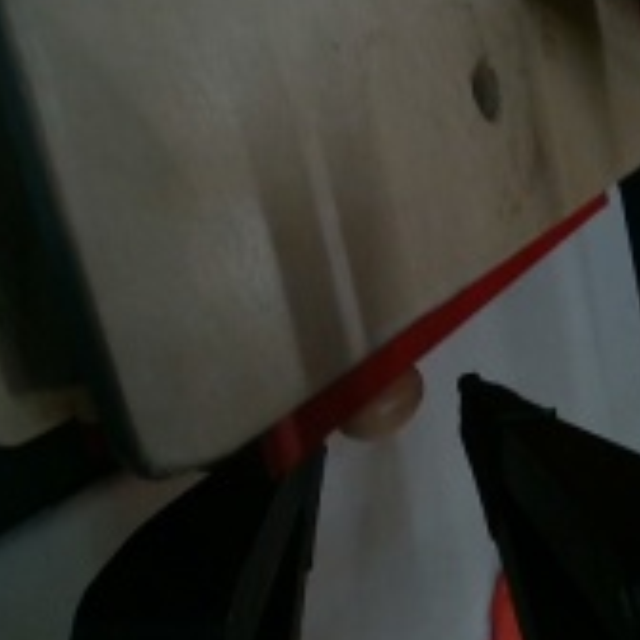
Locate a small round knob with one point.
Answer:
(382, 405)

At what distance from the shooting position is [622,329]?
31.7cm

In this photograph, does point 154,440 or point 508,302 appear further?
point 508,302

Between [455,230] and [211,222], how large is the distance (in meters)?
0.043

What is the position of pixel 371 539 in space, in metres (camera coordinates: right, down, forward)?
(0.018, 0.057, 0.205)

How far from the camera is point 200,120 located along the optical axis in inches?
2.93

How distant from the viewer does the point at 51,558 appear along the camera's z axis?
0.151 metres

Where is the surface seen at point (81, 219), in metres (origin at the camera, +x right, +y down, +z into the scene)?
(-0.025, -0.008, 0.067)

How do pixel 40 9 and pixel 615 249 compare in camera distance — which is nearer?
pixel 40 9

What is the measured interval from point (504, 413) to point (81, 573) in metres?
0.109

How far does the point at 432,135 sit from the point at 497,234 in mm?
19

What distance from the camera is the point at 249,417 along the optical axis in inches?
3.00

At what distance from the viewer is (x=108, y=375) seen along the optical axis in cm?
6.8

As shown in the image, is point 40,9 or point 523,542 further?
point 523,542

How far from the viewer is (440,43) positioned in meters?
0.098

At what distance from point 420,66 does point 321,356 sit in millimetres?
40

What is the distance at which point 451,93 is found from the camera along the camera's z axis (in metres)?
0.099

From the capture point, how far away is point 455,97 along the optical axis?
3.91 inches
